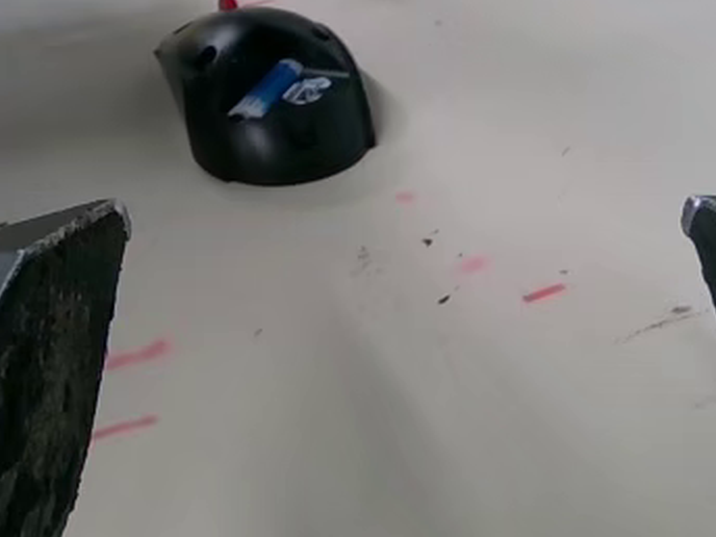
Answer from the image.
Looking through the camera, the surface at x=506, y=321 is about 19.5 cm away.
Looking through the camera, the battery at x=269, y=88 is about 24.4 cm away.
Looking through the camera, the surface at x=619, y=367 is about 18.2 cm away.
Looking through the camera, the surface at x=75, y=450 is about 8.4 cm away.
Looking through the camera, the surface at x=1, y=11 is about 36.6 cm away.
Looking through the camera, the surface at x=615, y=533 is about 15.0 cm away.
